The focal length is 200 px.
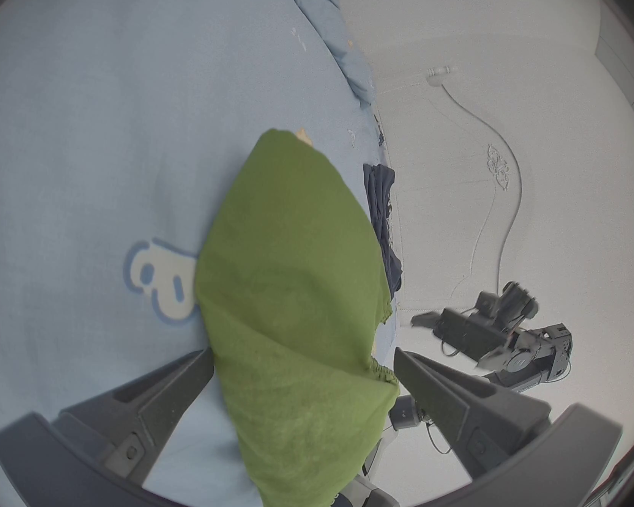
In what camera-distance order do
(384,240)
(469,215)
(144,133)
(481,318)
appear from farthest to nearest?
(469,215) > (384,240) > (481,318) > (144,133)

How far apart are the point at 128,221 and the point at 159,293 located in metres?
0.03

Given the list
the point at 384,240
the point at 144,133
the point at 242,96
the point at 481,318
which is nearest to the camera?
the point at 144,133

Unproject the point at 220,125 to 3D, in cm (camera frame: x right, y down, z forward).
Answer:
(-6.1, -8.3, 10.4)

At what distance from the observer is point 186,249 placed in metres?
0.08

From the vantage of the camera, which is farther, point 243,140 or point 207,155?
point 243,140

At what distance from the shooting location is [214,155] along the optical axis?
101 mm

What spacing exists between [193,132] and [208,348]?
118 mm

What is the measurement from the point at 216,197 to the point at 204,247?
3.1 centimetres

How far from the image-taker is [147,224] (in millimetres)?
67

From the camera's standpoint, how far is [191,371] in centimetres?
6.4

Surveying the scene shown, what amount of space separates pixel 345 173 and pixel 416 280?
0.67m

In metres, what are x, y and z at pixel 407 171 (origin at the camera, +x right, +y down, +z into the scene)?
(0.438, -0.395, 0.869)

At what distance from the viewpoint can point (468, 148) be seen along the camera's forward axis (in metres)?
0.73

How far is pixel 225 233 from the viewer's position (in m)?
0.09

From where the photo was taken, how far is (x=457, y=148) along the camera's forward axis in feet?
2.47

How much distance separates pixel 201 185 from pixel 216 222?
2.4 cm

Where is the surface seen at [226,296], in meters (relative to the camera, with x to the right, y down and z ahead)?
(-0.045, 0.021, 0.091)

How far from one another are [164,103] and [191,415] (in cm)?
16.3

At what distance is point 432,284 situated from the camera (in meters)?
0.78

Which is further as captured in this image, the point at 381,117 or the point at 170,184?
the point at 381,117

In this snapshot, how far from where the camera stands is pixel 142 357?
5.8 cm

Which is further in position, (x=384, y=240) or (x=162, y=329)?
(x=384, y=240)
